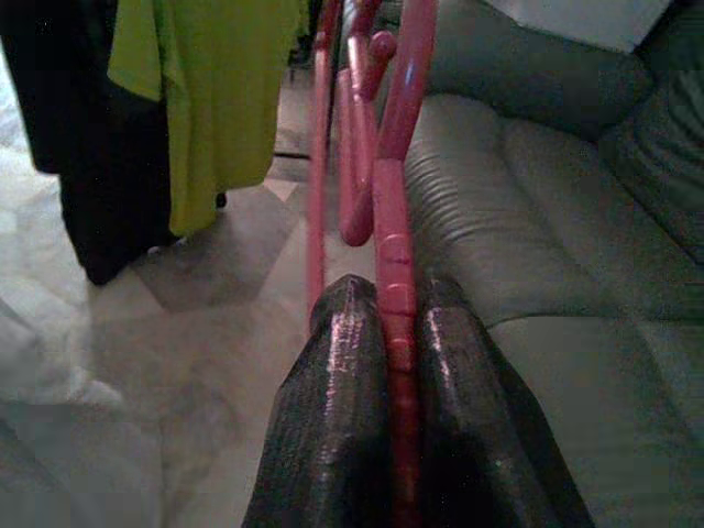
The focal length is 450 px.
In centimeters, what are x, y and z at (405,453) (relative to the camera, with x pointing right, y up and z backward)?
(0.8, -3.0, -6.9)

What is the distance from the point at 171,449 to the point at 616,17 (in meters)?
1.159

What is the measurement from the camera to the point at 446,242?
0.632m

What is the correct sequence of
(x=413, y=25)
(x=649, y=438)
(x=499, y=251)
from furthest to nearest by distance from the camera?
1. (x=499, y=251)
2. (x=649, y=438)
3. (x=413, y=25)

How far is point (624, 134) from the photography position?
908 mm

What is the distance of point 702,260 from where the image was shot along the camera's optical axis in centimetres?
77.2

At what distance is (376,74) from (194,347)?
82.3 cm

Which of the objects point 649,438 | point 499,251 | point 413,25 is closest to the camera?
point 413,25

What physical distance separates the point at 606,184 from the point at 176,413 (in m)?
0.885

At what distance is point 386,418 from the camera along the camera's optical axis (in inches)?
2.39

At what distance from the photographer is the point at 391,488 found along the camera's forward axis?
0.200ft

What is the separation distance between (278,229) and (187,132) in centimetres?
44.1

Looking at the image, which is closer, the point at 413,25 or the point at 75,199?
the point at 413,25

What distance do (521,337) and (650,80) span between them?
28.98 inches

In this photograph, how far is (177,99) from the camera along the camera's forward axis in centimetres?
67.8

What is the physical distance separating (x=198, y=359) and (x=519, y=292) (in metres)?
0.610

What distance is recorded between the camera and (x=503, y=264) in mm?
581

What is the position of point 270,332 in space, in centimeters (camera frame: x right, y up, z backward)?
(-17.0, -14.4, -92.2)

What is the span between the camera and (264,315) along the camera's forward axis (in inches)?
37.48

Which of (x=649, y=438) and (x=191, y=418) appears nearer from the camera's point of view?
(x=649, y=438)

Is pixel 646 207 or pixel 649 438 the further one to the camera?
pixel 646 207

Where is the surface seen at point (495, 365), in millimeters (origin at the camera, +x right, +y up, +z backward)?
(21, -15, -66)

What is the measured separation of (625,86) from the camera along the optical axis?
35.45 inches
